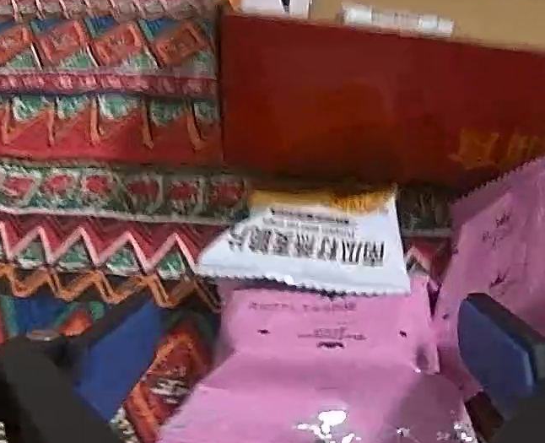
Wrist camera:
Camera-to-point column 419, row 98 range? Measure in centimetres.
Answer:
21.1 centimetres
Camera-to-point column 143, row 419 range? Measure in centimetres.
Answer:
18.5 centimetres
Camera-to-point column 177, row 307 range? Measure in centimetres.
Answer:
21.5 centimetres
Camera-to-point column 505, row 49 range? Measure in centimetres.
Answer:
19.1 centimetres
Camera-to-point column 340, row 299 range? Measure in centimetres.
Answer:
17.8 centimetres
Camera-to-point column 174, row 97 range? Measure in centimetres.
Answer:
30.3 centimetres
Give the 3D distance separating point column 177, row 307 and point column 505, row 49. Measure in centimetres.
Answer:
14.0 centimetres
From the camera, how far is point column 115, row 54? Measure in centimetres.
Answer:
33.2 centimetres
